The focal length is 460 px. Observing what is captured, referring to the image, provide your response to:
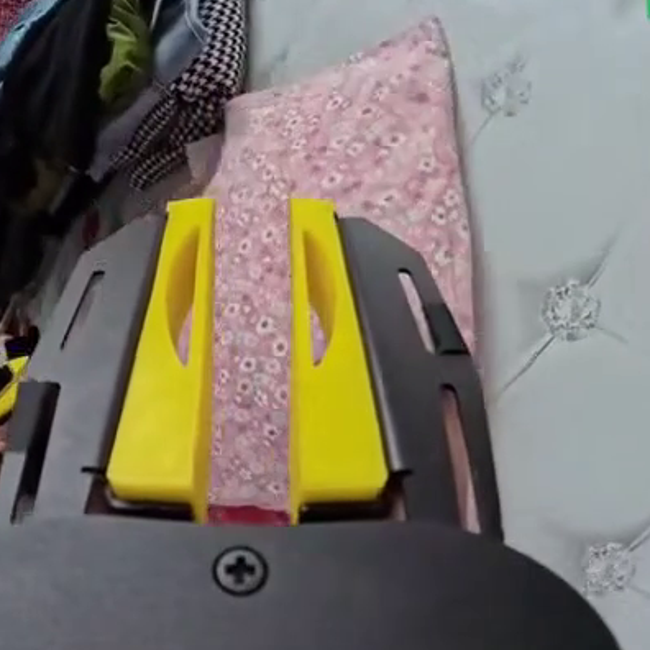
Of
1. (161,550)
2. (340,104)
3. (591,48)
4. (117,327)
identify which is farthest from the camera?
(340,104)

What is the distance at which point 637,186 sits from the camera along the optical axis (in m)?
0.21

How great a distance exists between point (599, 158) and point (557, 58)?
67 millimetres

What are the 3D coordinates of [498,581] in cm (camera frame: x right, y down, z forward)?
(2.3, 3.3, 5.5)

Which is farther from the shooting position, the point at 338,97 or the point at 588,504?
the point at 338,97

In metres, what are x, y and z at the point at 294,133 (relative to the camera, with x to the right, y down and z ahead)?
(-0.020, -0.145, 0.333)

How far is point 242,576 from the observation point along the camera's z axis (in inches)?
2.16

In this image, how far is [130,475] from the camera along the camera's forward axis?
2.49 inches

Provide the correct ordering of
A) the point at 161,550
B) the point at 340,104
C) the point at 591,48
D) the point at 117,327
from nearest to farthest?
the point at 161,550 → the point at 117,327 → the point at 591,48 → the point at 340,104

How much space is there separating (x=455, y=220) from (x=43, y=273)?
882 millimetres

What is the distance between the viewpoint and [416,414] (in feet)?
0.25

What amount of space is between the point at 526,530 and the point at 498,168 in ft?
0.66

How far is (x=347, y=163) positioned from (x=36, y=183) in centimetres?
47.3

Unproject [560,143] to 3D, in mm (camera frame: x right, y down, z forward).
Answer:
(136, -92, 232)

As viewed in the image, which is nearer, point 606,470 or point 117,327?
point 117,327

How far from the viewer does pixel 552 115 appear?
9.19 inches

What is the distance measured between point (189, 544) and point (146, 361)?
0.111 feet

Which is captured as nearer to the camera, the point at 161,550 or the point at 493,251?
the point at 161,550

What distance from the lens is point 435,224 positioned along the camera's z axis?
0.859ft

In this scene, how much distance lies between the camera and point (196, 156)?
0.43 meters

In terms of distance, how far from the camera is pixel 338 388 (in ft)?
0.26

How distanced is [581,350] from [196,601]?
0.758ft

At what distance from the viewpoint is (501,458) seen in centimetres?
25.3
